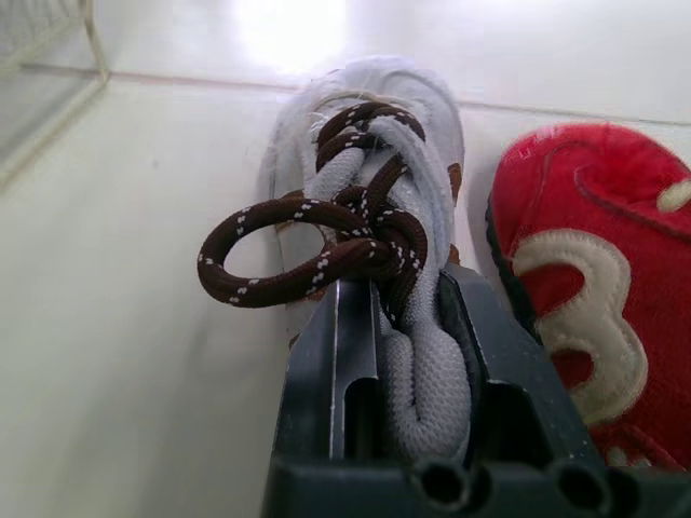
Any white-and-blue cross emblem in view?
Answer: No.
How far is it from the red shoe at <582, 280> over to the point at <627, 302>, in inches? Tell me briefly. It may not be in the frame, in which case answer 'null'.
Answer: roughly 0.5 in
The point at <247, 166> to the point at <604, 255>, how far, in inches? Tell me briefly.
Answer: Looks like 5.0 in.
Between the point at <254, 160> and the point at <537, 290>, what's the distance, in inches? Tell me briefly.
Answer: My estimate is 4.6 in.
